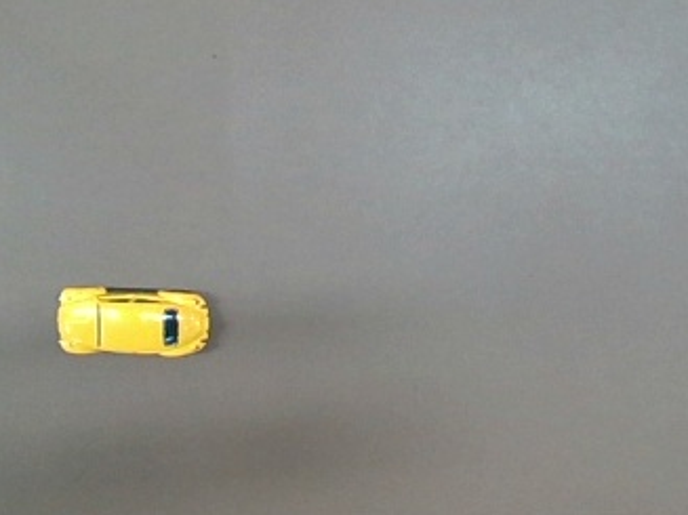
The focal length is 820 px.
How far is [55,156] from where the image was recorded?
23.19 inches

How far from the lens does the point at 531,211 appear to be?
1.857ft

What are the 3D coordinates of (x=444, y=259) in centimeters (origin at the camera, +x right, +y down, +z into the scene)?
(7.2, 0.2, 57.3)

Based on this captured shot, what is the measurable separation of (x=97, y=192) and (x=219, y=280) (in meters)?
0.105

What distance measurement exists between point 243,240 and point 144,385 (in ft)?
0.422

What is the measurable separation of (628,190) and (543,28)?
0.126 m

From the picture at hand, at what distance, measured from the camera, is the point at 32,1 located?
1.907 feet

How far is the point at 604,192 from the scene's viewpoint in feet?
1.841

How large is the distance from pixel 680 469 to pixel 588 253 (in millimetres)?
175

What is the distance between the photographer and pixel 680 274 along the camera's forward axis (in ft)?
1.840

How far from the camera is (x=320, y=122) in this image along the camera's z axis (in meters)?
0.573

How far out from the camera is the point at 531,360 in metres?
0.574

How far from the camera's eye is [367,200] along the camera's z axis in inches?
22.61

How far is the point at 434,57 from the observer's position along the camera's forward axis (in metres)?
0.563

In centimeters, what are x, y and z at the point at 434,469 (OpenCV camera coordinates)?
(6.7, 15.6, 58.5)

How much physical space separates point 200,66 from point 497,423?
1.072ft

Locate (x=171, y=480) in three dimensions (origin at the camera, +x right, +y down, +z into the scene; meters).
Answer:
(-0.126, 0.165, 0.601)

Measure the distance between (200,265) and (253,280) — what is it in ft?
0.127
